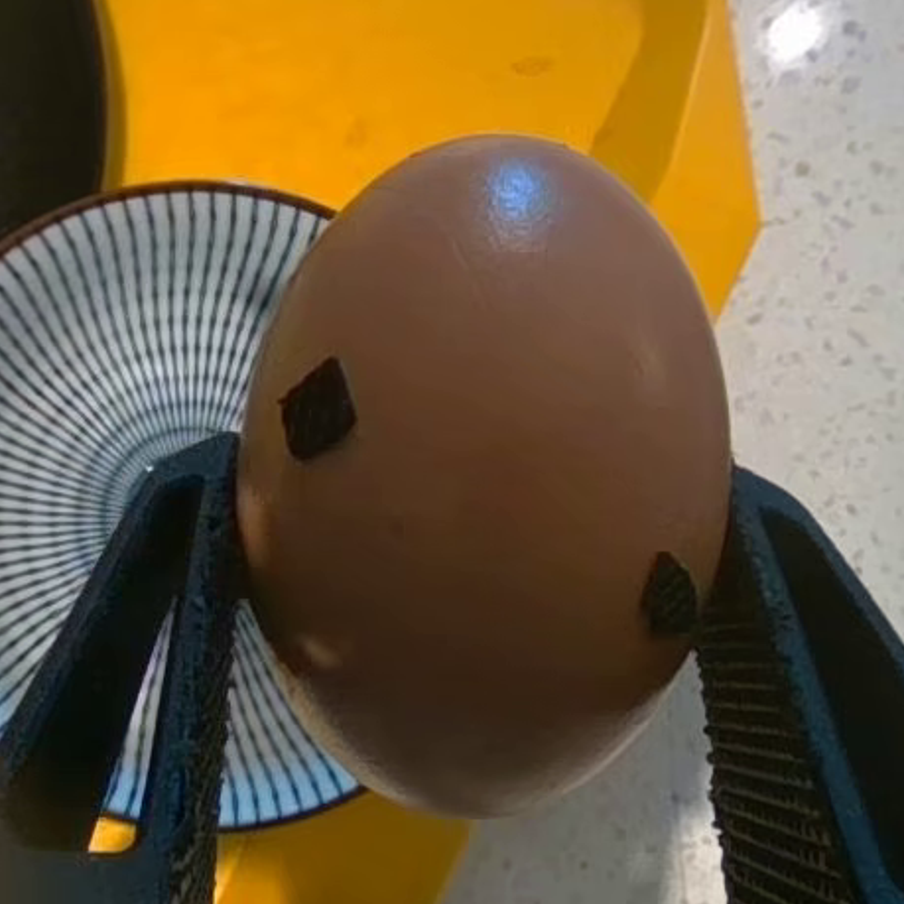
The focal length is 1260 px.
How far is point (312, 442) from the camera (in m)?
0.092
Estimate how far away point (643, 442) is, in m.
0.090
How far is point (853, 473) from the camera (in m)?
0.309
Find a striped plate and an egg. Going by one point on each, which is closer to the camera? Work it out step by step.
Striped plate: at (83, 361), depth ≈ 24.5 cm
Egg: at (487, 396), depth ≈ 8.8 cm
Depths: 8.8 < 24.5
Closer to the camera: egg
